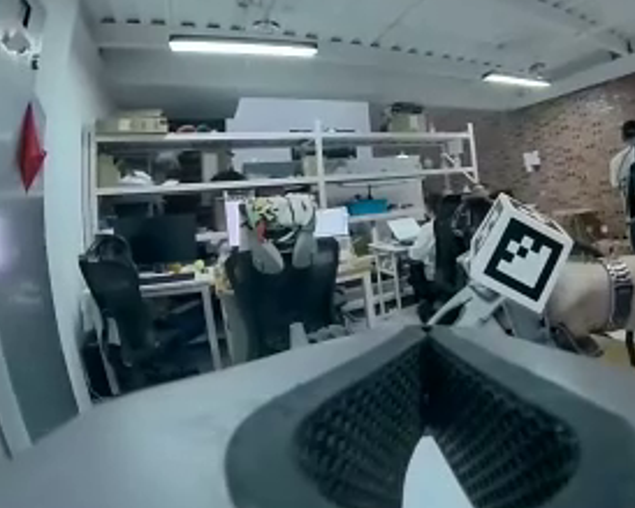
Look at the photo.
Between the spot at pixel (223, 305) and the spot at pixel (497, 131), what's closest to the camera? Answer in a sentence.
It looks like the spot at pixel (223, 305) is nearer.
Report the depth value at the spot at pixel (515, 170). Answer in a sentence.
The spot at pixel (515, 170) sits about 4.69 metres away.
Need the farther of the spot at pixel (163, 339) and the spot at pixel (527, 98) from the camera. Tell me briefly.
Looks like the spot at pixel (527, 98).
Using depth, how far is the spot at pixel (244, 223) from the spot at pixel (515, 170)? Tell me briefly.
About 4.66 metres.
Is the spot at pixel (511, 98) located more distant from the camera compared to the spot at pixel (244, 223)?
yes
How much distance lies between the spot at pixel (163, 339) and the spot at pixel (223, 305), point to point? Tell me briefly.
About 0.66 metres, straight-line.
